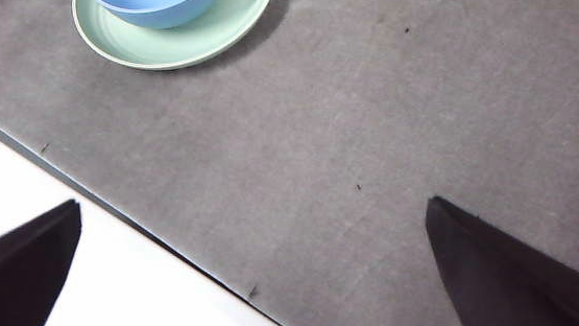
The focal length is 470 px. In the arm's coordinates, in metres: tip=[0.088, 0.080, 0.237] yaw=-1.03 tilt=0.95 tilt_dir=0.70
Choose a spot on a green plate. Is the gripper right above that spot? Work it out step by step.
Green plate: at (127, 44)
Where the gripper would land: (326, 323)
Gap right in the image ≈ -0.166 m
Gap up in the image ≈ 0.238 m
Image right, in the arm's axes = (cos(yaw), sin(yaw)) = (cos(-1.03), sin(-1.03)) = (0.515, -0.857)
Image up, in the arm's axes = (-sin(yaw), cos(yaw)) = (0.857, 0.515)
Move = gap right * image right + gap up * image up = -0.166 * (0.515, -0.857) + 0.238 * (0.857, 0.515) = (0.118, 0.265) m
New position = tip + move = (0.088, 0.080) + (0.118, 0.265) = (0.206, 0.345) m
Distance to move = sqrt(0.118^2 + 0.265^2) = 0.290 m
Lined up (within 0.02 m)? 0.290 >= 0.02, so no
